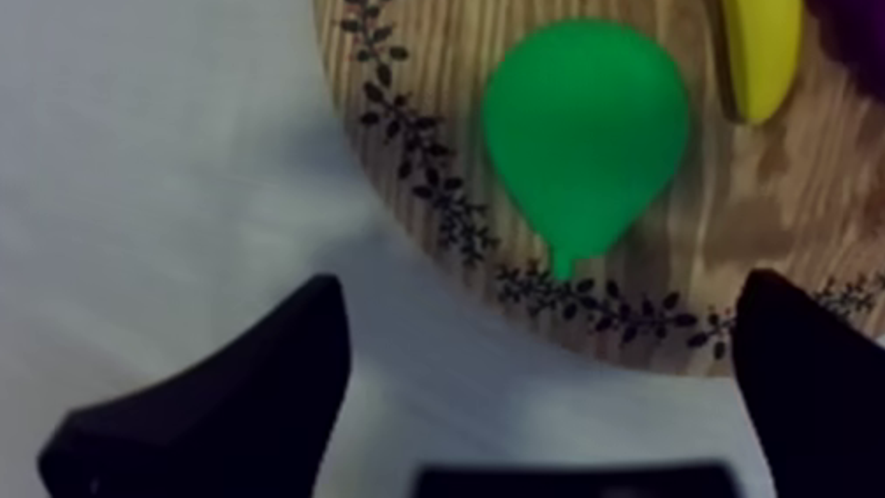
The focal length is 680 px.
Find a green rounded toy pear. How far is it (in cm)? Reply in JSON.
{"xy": [585, 97], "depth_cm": 20.6}
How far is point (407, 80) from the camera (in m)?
0.26
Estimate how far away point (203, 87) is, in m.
0.28
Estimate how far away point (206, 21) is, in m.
0.27
